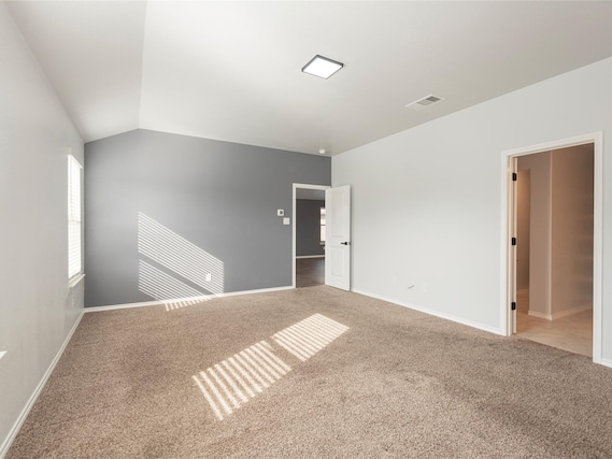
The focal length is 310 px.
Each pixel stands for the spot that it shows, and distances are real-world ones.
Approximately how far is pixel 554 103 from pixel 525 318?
9.28 feet

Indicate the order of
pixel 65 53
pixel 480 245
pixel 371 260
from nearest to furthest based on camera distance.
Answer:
1. pixel 65 53
2. pixel 480 245
3. pixel 371 260

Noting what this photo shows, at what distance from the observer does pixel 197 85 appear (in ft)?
10.9

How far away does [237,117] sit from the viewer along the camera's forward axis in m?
4.30

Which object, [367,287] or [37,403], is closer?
[37,403]

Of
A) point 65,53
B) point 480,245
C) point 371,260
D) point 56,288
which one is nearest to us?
point 65,53

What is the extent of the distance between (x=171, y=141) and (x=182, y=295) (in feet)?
8.31

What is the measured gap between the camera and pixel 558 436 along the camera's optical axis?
1.73 meters

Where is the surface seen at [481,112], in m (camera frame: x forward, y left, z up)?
(3.62, -2.13, 1.42)

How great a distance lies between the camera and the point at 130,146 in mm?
4871

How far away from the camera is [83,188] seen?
4514 millimetres

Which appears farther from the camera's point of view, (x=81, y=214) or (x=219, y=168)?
(x=219, y=168)

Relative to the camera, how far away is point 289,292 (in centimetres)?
574

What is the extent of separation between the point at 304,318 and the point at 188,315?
164cm

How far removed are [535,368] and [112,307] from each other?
17.5ft

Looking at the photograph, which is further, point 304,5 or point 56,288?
point 56,288

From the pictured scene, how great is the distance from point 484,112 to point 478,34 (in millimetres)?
1484

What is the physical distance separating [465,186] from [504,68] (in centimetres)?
142

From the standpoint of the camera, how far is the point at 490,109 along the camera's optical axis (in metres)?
3.51

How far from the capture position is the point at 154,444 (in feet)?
5.87

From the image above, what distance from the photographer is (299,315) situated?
4.32 m

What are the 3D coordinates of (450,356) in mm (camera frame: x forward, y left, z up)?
(2864, -1381, -1211)

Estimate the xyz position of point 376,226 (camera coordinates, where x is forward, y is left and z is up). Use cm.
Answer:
(532, -126, 6)
